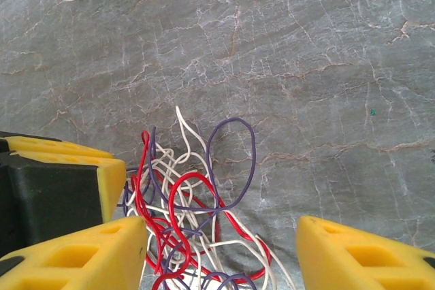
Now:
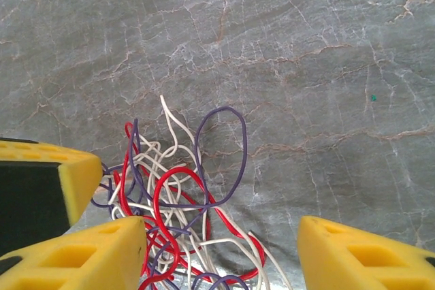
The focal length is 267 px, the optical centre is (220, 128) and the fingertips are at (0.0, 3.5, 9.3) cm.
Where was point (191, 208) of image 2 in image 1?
[202, 211]
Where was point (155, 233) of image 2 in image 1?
[168, 234]
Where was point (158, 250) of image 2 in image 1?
[170, 250]
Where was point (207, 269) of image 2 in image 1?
[216, 269]
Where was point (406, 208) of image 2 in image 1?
[402, 215]
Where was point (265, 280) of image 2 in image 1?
[273, 279]
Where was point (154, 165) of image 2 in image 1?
[168, 171]
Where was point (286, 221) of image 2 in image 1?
[291, 225]
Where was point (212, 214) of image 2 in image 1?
[221, 217]
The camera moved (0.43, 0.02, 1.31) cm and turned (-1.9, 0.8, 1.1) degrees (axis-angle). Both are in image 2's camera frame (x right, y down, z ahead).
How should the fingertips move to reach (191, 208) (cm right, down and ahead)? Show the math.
Same point in image 1: (202, 211)
Lens distortion: small
With the camera's turn undone = (202, 211) rotated by (1.9, -0.8, -1.1) degrees = (200, 202)
Shift in x = 200 - 191 = 9 px, too small to triangulate
Depth by eye ≈ 16.3 cm
Right of the camera = (x - centre x) * depth / focal length = (191 - 220) * 16.3 / 267 = -1.8 cm
Down from the camera = (y - centre y) * depth / focal length = (208 - 128) * 16.3 / 267 = 4.9 cm
Offset = (right, down, depth) - fingertips = (-1.8, 4.9, 16.3) - (0.0, 3.5, 9.3) = (-1.8, 1.4, 7.0) cm
Between the fingers? no
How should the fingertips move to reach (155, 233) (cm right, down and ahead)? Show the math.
Same point in image 1: (168, 234)
Lens distortion: small
With the camera's turn undone = (168, 234) rotated by (1.9, -0.8, -1.1) degrees = (167, 225)
Shift in x = 167 - 155 = 12 px
Pixels from centre = 167 - 220 = -53 px
Depth = (focal length * move right - pixels from centre * move ahead) / shift = (267 * 0.43 - (-53) * 1.31) / 12 = (114.81 - (-69.43)) / 12 = 184.24 / 12 = 15.4 cm
Right of the camera = (x - centre x) * depth / focal length = (155 - 220) * 15.4 / 267 = -3.7 cm
Down from the camera = (y - centre y) * depth / focal length = (233 - 128) * 15.4 / 267 = 6.1 cm
Offset = (right, down, depth) - fingertips = (-3.7, 6.1, 15.4) - (0.0, 3.5, 9.3) = (-3.7, 2.6, 6.1) cm
Between the fingers? no
